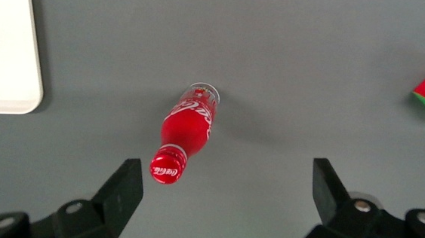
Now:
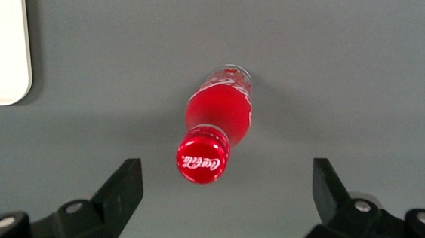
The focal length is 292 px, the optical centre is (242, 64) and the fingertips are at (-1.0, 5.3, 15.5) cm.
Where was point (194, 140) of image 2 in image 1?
[161, 157]
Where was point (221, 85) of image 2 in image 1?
[186, 110]
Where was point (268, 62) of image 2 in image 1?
[231, 80]
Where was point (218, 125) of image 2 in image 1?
[179, 144]
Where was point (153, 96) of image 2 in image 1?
[140, 106]
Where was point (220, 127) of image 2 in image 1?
[181, 146]
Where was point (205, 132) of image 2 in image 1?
[169, 151]
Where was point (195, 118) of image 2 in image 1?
[165, 136]
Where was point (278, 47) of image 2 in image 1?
[239, 69]
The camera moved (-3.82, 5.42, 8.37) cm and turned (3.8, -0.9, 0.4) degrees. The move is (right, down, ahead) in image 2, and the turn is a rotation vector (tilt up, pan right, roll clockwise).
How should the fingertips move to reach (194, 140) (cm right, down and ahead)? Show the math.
In image 1: (161, 157)
Lens distortion: small
With the camera's turn undone = (161, 157) rotated by (-3.8, 0.9, -0.4) degrees = (165, 179)
Disparity in y = 179 - 140 = 39 px
Pixels from centre = 179 - 64 = 115 px
Depth = (focal length * move down - pixels from centre * move ahead) / disparity = (292 * 5.42 - 115 * 8.37) / 39 = (1582.64 - 962.55) / 39 = 620.09 / 39 = 15.9 cm
Right of the camera = (x - centre x) * depth / focal length = (194 - 242) * 15.9 / 292 = -2.6 cm
Down from the camera = (y - centre y) * depth / focal length = (140 - 64) * 15.9 / 292 = 4.1 cm
Offset = (right, down, depth) - fingertips = (-2.6, 4.1, 15.9) - (-1.0, 5.3, 15.5) = (-1.6, -1.2, 0.4) cm
Between the fingers? maybe
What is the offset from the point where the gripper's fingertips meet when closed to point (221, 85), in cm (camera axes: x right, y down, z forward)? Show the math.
In image 1: (186, 110)
Lens distortion: small
With the camera's turn undone = (186, 110) rotated by (-3.8, 0.9, -0.4) degrees = (190, 130)
Disparity in y = 130 - 85 = 45 px
Pixels from centre = 130 - 64 = 66 px
Depth = (focal length * move down - pixels from centre * move ahead) / disparity = (292 * 5.42 - 66 * 8.37) / 45 = (1582.64 - 552.42) / 45 = 1030.22 / 45 = 22.9 cm
Right of the camera = (x - centre x) * depth / focal length = (221 - 242) * 22.9 / 292 = -1.6 cm
Down from the camera = (y - centre y) * depth / focal length = (85 - 64) * 22.9 / 292 = 1.6 cm
Offset = (right, down, depth) - fingertips = (-1.6, 1.6, 22.9) - (-1.0, 5.3, 15.5) = (-0.6, -3.7, 7.4) cm
Between the fingers? no
